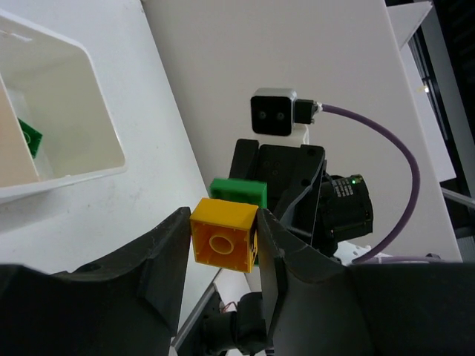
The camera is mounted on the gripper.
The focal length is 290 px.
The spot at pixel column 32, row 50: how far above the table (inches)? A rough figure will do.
about 3 in
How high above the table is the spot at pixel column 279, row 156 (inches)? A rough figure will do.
about 10 in
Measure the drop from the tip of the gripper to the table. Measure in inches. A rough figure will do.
about 9 in
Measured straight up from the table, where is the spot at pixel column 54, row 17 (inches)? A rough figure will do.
about 0 in
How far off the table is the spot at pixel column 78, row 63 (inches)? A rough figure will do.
about 3 in
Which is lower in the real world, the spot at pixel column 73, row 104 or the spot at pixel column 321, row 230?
the spot at pixel column 73, row 104
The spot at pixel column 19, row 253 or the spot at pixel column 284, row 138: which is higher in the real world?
the spot at pixel column 284, row 138
